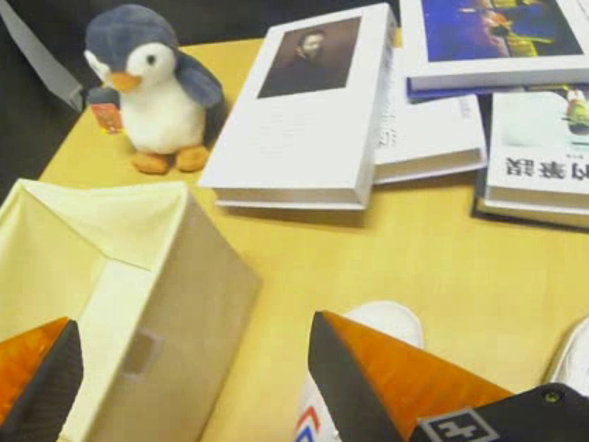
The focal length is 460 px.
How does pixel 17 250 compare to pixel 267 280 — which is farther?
pixel 267 280

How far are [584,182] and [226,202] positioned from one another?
34.5cm

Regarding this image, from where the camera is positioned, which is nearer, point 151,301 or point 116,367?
point 116,367

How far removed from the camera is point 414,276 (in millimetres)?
411

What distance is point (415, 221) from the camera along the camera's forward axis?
44.2cm

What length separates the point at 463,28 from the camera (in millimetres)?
422

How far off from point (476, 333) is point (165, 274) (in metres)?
0.259

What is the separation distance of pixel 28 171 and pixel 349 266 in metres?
0.956

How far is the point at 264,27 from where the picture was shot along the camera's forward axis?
73.0 cm

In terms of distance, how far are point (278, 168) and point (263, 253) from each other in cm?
10.8

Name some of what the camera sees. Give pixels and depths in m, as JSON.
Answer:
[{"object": "penguin plush", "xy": [153, 89], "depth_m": 0.466}, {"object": "wooden table", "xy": [519, 280], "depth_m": 0.378}, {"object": "cream fabric storage box", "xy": [112, 322], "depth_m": 0.460}]

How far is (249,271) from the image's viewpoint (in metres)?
0.425

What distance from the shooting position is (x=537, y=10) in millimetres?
403

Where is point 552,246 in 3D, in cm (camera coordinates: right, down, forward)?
(24.0, 3.7, 38.2)

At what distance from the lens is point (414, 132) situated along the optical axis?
1.377 ft

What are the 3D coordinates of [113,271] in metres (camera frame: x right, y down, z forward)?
(-0.200, 0.071, 0.494)

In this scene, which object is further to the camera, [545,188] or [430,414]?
[545,188]

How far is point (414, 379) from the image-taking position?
11.1cm
